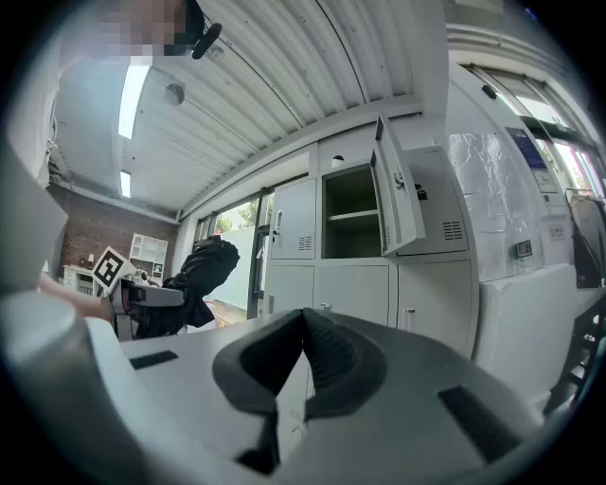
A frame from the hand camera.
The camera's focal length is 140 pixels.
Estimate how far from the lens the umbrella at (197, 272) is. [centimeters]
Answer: 21.5 cm
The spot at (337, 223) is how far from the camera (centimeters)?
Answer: 71.0 cm
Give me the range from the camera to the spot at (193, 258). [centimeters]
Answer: 22.9 cm
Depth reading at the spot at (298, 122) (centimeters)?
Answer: 133.1 cm
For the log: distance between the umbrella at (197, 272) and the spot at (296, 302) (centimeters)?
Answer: 47.3 cm
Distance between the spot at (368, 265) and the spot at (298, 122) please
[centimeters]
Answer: 166.1 cm
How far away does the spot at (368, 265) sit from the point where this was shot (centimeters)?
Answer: 49.2 cm
